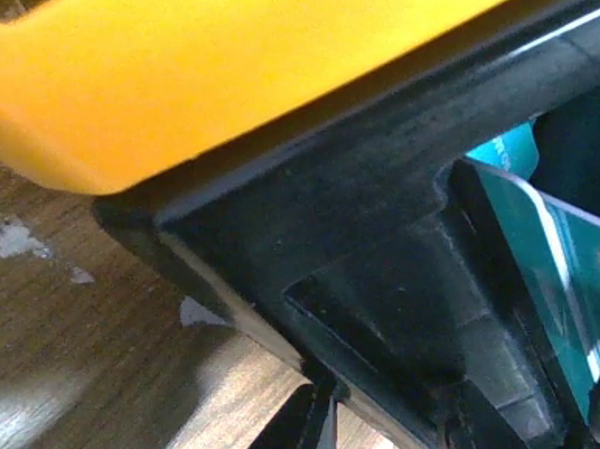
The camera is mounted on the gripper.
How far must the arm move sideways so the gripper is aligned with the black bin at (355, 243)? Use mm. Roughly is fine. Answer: Maybe 3 mm left.
